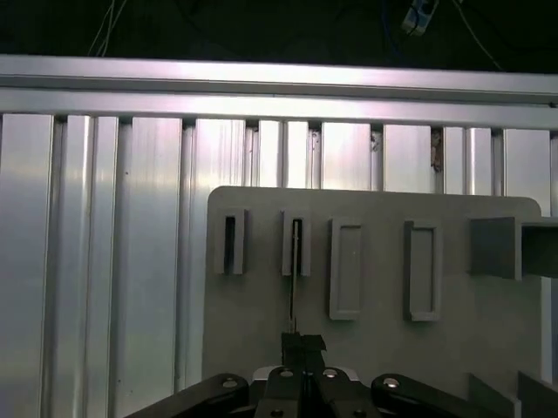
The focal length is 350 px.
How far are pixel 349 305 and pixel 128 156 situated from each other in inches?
6.42

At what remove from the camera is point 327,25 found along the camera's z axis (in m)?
1.068

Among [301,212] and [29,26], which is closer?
[301,212]

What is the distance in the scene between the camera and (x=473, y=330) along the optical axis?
0.209 m

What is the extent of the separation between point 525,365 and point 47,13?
1398 millimetres

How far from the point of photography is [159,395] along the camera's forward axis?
0.684ft

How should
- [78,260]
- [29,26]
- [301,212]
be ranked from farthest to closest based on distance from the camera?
1. [29,26]
2. [78,260]
3. [301,212]

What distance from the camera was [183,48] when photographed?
1.052 m

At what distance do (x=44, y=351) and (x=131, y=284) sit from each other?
6.6cm

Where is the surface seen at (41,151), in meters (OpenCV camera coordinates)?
(-0.147, -0.039, 0.213)

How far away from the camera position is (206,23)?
3.470ft

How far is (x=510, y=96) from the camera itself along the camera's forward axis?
226 millimetres

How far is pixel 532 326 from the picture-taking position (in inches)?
8.30

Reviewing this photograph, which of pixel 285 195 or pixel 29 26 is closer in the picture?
pixel 285 195

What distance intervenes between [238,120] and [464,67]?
3.738ft

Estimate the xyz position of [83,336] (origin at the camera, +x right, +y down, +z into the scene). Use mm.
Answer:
(-119, 75, 209)

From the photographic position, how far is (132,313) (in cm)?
21.0

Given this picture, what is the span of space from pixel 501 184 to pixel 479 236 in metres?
0.048

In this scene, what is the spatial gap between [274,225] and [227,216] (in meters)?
0.033

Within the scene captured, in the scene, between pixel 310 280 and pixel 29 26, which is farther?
pixel 29 26

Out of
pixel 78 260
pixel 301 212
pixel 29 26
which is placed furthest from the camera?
pixel 29 26

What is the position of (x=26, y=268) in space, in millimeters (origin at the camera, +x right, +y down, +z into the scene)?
(-153, 33, 209)

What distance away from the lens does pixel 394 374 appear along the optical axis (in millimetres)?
111
